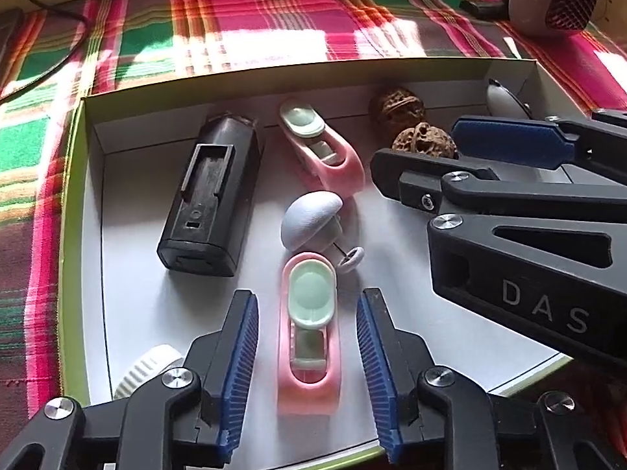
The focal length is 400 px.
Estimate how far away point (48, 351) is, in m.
0.12
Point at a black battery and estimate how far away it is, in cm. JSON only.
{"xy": [206, 228], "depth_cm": 13.0}
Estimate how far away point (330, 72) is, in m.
0.17
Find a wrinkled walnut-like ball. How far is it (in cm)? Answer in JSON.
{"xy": [430, 141], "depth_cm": 15.5}
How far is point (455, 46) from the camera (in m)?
0.27
